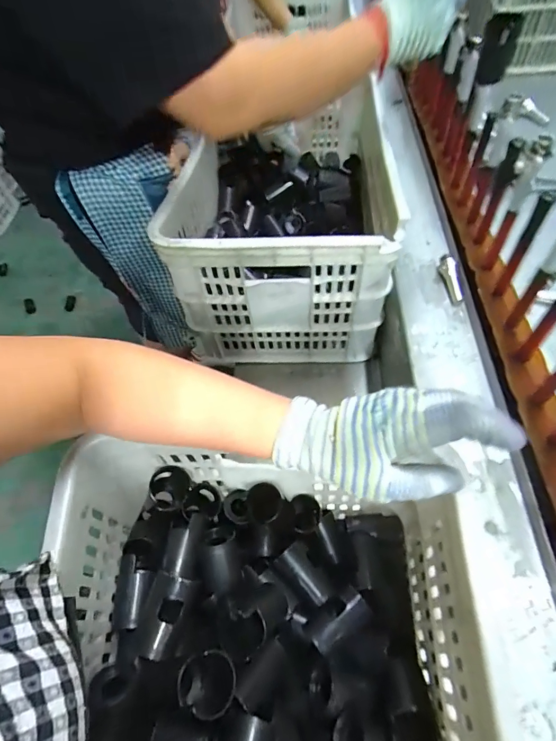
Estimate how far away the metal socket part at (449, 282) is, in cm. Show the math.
Endpoints: (444, 254), (455, 306)
Real size ≈ 7.6 cm
Size in pixels = √((455 − 444)² + (306 − 254)²) = 53 px
Focal length ≈ 390 px
Distance from the camera = focal length × real size ÷ size in pixels = 390 × 7.6 ÷ 53 = 55.9 cm
